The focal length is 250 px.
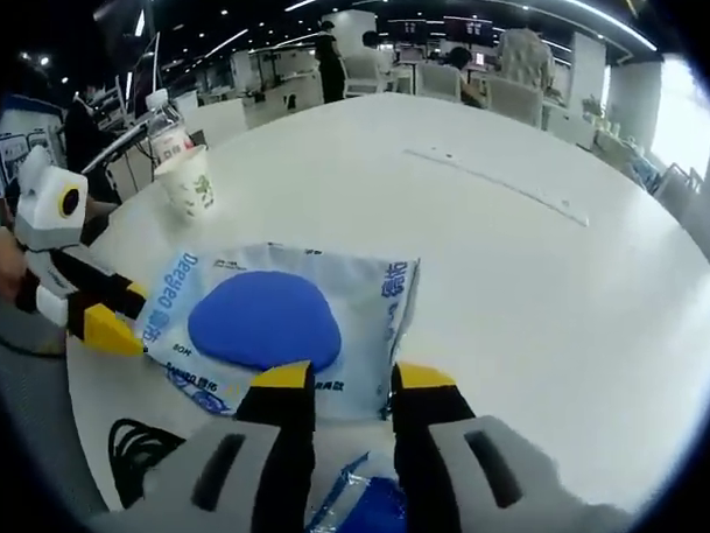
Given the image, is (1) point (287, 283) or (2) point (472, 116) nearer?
(1) point (287, 283)

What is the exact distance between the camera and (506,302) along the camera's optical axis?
6.35 inches

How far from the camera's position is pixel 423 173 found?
0.981ft

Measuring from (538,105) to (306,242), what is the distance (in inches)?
80.28

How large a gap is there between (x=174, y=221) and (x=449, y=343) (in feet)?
1.152

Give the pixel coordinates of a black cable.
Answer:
(139, 444)

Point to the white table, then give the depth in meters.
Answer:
(500, 240), 0.206 meters

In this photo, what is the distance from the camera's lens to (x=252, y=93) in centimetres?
415.3

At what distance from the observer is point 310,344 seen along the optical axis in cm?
13.9

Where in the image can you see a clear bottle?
[162,110]

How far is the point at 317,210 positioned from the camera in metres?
0.252

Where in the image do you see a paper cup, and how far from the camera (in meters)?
(189, 182), 0.217 meters

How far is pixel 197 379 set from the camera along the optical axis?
0.416ft

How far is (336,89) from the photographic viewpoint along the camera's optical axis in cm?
276.9

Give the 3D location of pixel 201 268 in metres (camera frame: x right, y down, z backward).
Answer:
(-0.135, 0.003, -0.187)

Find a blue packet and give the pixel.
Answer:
[366,509]

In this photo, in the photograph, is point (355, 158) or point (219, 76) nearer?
point (355, 158)

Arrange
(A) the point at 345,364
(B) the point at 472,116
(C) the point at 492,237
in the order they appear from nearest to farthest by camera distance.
(A) the point at 345,364
(C) the point at 492,237
(B) the point at 472,116

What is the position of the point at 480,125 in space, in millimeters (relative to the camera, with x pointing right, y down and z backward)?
(320, -354, -488)

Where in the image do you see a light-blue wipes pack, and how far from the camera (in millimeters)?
(281,322), 149 millimeters

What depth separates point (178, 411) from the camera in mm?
113

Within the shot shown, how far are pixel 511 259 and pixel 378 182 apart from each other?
0.176 meters

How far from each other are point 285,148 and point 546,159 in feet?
1.733
